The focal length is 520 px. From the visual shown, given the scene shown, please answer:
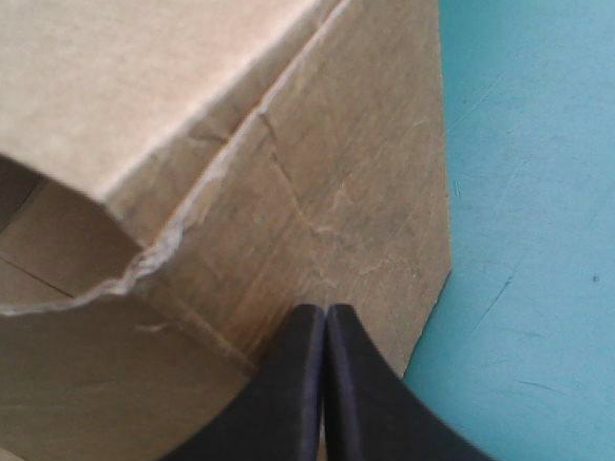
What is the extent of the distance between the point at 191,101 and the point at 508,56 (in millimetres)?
262

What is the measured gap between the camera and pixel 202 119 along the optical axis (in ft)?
0.254

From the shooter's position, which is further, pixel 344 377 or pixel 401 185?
pixel 401 185

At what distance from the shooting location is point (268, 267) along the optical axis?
0.104m

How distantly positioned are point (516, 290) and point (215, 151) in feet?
0.659

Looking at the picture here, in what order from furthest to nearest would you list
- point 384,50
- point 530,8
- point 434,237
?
point 530,8 → point 434,237 → point 384,50

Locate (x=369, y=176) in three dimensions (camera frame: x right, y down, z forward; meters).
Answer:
(0.016, -0.014, 0.134)

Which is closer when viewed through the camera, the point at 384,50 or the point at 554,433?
the point at 384,50

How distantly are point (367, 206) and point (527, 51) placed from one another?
206 millimetres

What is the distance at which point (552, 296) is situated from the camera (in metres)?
0.238

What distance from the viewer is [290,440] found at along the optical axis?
6.9 cm

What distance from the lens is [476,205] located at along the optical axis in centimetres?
26.4

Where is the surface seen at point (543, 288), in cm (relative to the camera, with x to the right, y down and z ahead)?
(10.8, 2.7, 24.0)

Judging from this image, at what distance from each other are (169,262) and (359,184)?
63mm

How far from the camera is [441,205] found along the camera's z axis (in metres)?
0.206

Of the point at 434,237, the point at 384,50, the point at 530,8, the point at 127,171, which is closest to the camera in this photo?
the point at 127,171

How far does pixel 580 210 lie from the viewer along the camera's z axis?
248 millimetres

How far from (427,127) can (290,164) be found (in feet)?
0.247

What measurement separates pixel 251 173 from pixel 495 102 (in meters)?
0.231

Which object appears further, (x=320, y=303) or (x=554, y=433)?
(x=554, y=433)

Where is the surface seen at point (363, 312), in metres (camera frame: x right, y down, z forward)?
(0.018, 0.026, 0.167)

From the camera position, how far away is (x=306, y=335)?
0.101 meters

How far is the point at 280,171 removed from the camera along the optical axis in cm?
9.7
